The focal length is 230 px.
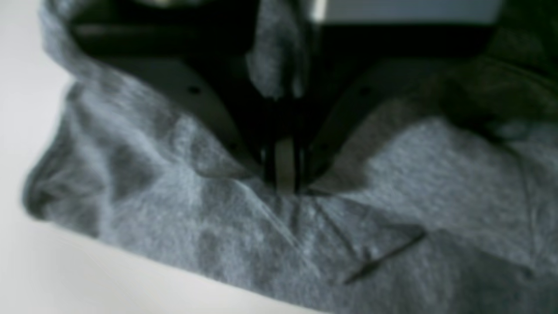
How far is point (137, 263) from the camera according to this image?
0.17 metres

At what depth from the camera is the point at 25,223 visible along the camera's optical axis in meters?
0.21

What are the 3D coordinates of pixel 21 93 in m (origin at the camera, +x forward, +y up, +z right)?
(0.202, 0.057, -0.227)

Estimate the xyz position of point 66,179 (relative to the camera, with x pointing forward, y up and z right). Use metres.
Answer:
(0.175, -0.017, -0.156)

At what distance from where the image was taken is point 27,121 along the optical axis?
0.20m

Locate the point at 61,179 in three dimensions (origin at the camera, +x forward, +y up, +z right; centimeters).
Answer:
(17.6, -1.6, -16.1)

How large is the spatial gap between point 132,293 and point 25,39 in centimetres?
23.8

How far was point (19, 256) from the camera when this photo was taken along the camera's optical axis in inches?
8.28

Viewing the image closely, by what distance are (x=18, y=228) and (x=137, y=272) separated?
0.14 meters

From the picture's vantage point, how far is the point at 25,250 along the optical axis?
0.21 meters

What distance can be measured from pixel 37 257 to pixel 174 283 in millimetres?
146

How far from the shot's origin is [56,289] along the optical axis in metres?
0.20

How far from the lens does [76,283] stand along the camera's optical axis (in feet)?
0.62

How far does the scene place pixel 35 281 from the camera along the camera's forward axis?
0.20 metres

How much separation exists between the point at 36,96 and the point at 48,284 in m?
0.16

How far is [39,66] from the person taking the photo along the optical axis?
0.20 metres
